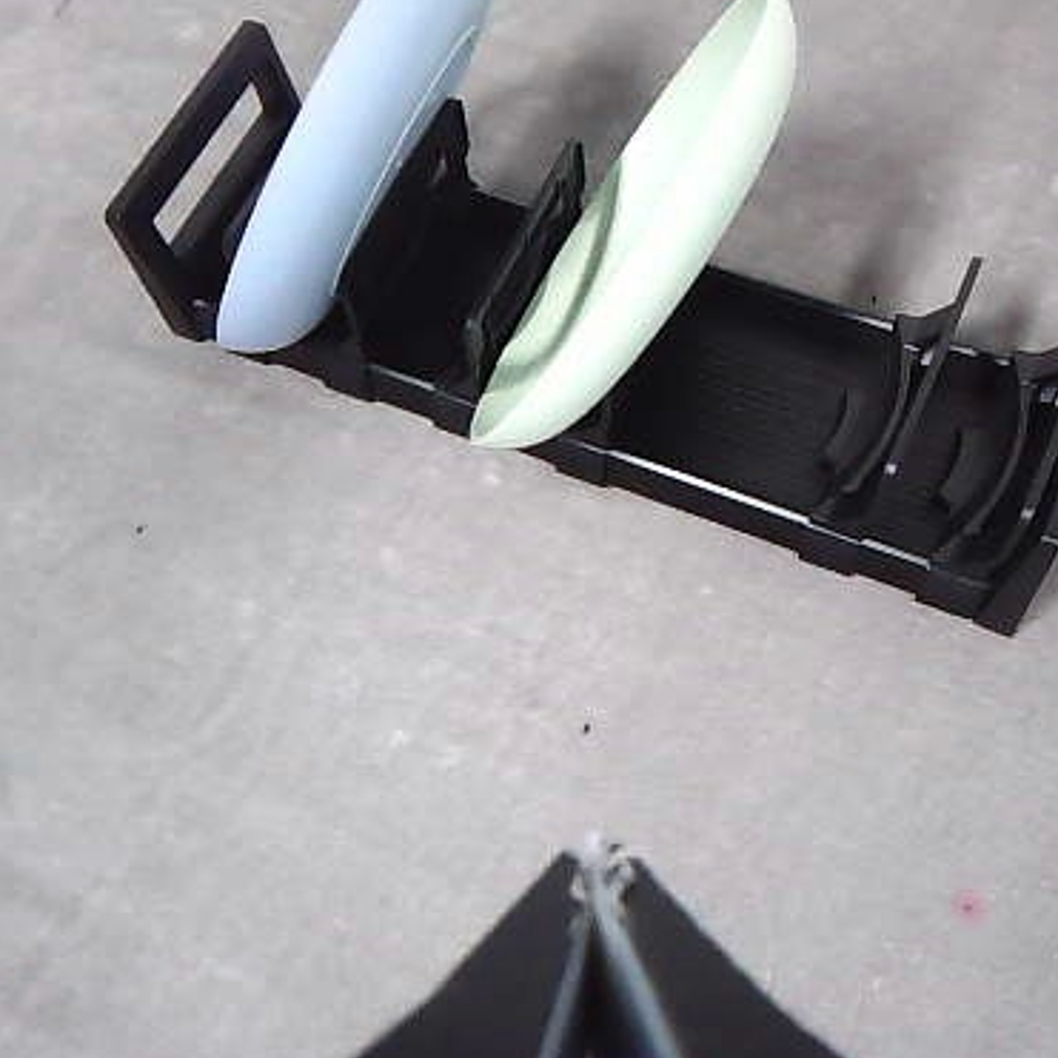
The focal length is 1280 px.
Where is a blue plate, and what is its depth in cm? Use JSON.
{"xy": [343, 155], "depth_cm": 43.4}
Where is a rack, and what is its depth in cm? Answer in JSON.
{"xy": [814, 383], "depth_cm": 56.1}
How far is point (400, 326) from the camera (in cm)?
57.8
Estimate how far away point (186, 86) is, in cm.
66.1
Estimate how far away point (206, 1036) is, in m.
0.48
